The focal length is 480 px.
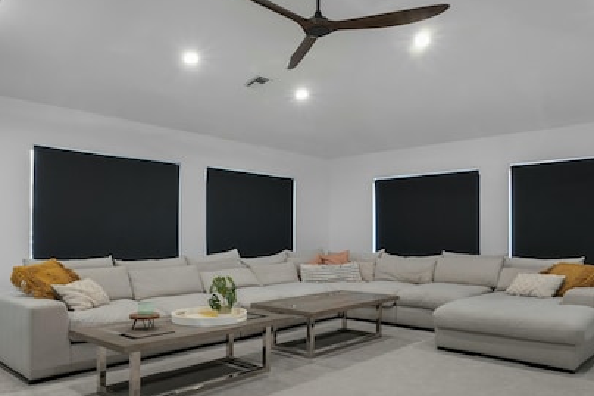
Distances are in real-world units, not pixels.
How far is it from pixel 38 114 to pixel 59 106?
0.23m

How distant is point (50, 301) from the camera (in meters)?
3.69

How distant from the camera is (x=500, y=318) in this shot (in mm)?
4135

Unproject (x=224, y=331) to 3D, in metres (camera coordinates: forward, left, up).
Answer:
(3.38, 0.53, -0.97)

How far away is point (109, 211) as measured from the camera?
5.56 m

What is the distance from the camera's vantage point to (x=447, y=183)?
7118 mm

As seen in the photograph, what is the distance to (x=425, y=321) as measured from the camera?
5.50 m

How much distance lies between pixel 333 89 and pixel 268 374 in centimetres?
317

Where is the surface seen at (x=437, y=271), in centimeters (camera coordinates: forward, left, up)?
(642, -190, -100)

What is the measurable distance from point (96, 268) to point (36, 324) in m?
1.32

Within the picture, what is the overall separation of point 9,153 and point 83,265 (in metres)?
1.35

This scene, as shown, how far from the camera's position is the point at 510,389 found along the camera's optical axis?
11.2 feet

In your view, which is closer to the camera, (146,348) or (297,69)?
(146,348)

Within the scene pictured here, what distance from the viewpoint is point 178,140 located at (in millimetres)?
6331

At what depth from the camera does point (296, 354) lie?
4.36m

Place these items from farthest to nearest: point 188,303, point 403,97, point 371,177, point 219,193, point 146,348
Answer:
1. point 371,177
2. point 219,193
3. point 403,97
4. point 188,303
5. point 146,348

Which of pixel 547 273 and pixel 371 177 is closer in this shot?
pixel 547 273

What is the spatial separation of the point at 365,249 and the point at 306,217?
44.5 inches

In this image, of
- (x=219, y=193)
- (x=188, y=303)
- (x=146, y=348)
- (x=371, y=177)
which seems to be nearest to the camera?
(x=146, y=348)

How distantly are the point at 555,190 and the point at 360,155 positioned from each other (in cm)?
304

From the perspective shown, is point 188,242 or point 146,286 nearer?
point 146,286

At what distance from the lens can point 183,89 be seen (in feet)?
16.8

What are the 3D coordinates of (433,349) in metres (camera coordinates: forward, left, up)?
(4.59, -1.34, -1.49)
